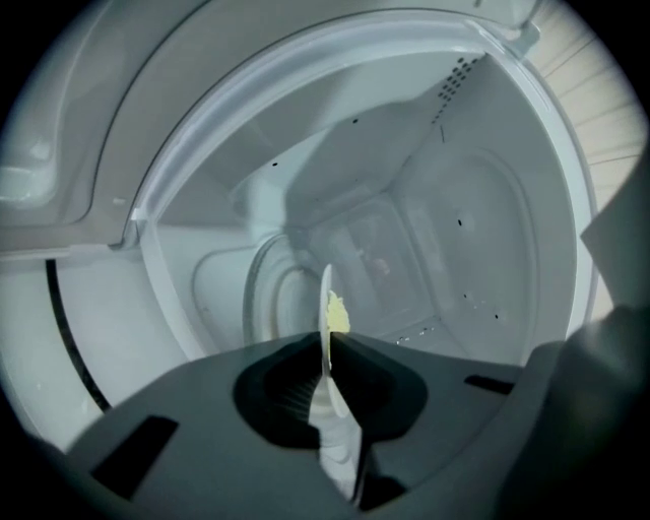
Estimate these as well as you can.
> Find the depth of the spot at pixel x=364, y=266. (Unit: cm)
I'd estimate 27.4 centimetres.
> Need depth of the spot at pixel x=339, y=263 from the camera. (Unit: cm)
27.8 centimetres, roughly.
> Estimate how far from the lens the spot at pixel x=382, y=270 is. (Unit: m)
The spot at pixel x=382, y=270 sits about 0.271 metres away.
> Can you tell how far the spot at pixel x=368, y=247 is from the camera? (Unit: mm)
The depth is 269 millimetres.
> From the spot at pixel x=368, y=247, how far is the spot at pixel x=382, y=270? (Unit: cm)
Roughly 5.1 centimetres in a straight line.
